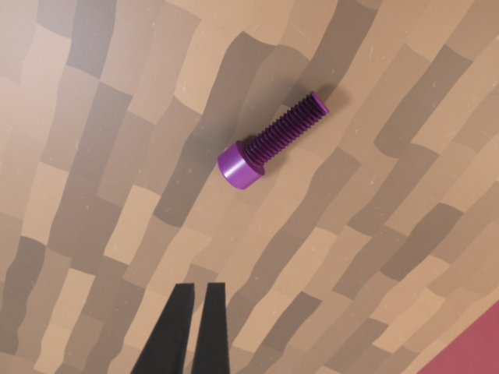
Give me the depth of the bolt at 267,144. -> roughly 10.6 inches
Give me the depth of the surface at 90,51. -> roughly 10.5 inches
Give me the depth of the surface at 43,298. -> roughly 14.8 inches
Give me the depth of the surface at 3,238. -> roughly 13.6 inches
Side offset from my fingertips to the bolt at 267,144? -> right 1.2 inches
left or right of the gripper, the surface at 90,51? -> left
